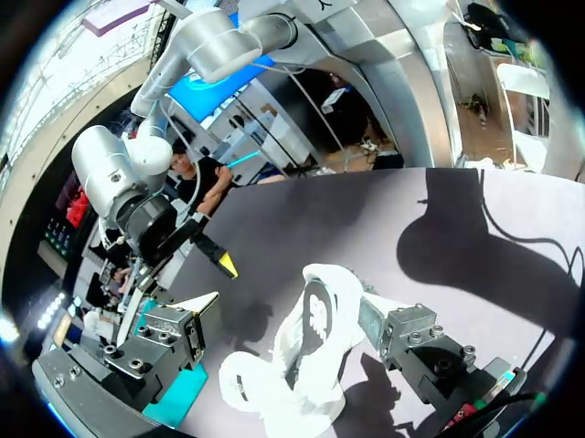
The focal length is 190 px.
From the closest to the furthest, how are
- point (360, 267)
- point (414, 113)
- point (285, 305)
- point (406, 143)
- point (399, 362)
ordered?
point (399, 362) → point (360, 267) → point (285, 305) → point (414, 113) → point (406, 143)

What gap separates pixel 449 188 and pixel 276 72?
181.5 centimetres

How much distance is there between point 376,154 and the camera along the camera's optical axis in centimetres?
165.5

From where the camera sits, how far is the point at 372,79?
0.465m

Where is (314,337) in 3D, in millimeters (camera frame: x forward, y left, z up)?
(217, -31, -146)

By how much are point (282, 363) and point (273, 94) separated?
1.963m

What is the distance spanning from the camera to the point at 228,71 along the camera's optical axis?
290mm

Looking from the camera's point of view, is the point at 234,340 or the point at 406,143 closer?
the point at 234,340

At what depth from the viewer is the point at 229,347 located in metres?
0.370

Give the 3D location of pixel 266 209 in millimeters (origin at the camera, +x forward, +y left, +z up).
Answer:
(643, 81, 48)

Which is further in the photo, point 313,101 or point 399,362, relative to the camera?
point 313,101

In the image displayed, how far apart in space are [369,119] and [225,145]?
1.693 metres

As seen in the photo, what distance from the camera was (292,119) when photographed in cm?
174.5

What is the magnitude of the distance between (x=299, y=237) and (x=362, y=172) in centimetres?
22.9

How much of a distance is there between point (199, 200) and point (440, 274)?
1.630 metres

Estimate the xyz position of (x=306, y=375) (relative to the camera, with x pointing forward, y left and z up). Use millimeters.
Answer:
(156, -17, -159)

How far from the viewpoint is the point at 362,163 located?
5.590 feet

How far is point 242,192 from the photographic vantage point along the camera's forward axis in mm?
892

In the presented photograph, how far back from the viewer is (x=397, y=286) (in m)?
0.250

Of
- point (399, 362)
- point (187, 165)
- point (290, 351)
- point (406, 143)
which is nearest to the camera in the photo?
point (399, 362)

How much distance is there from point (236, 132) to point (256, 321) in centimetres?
231.9

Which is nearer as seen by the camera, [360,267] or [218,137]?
[360,267]

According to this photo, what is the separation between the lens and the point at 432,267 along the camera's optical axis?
226 millimetres
